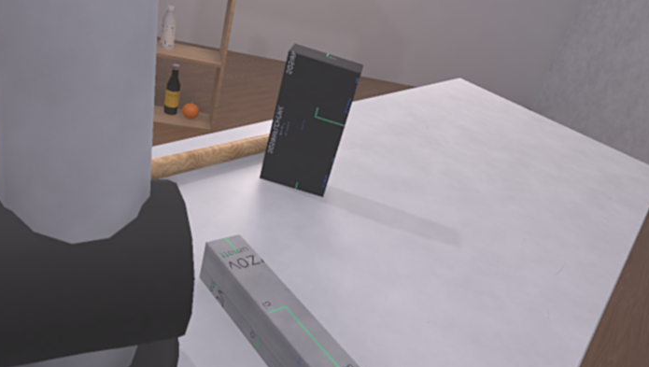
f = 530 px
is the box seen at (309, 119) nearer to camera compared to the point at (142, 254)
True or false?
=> False
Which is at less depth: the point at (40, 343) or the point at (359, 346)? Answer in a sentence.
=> In the comparison between the point at (40, 343) and the point at (359, 346), the closer to the camera is the point at (40, 343).
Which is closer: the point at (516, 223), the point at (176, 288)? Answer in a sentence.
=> Comparing how far the point at (516, 223) and the point at (176, 288) are from the camera, the nearer is the point at (176, 288).
